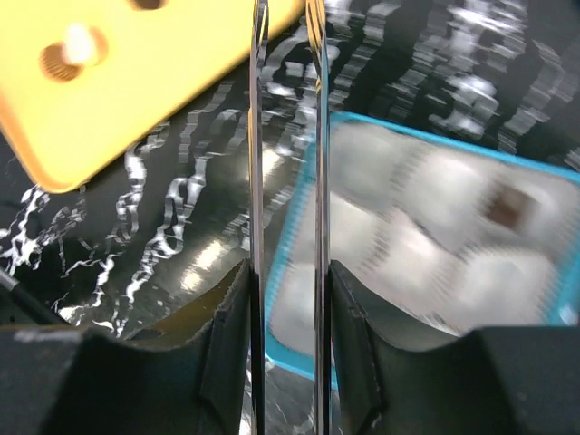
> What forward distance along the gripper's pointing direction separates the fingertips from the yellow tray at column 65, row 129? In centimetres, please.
20.2 centimetres
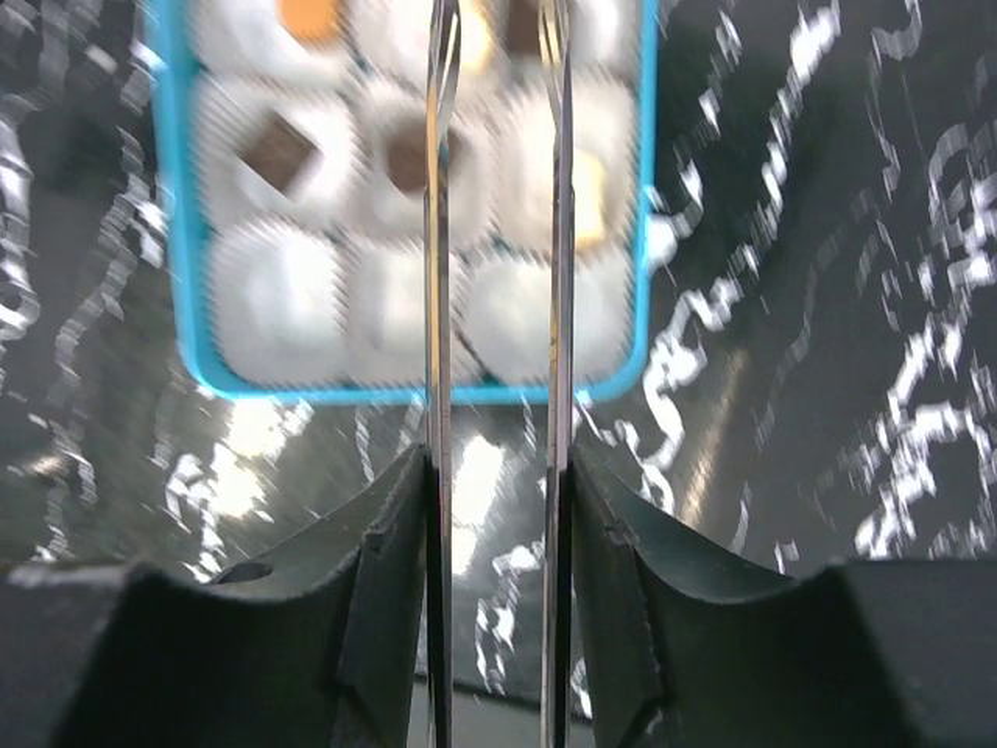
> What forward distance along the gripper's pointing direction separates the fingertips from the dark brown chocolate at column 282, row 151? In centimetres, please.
17.0 centimetres
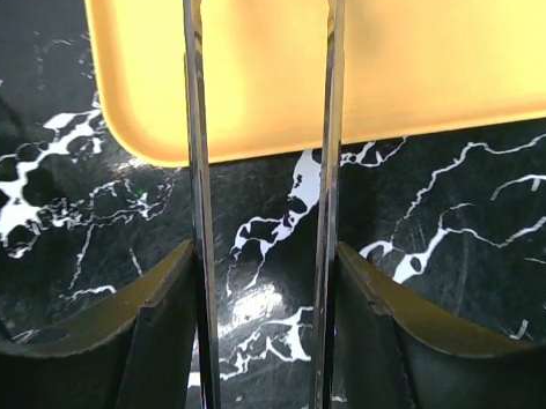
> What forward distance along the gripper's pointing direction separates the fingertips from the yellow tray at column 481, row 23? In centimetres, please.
10.3 centimetres
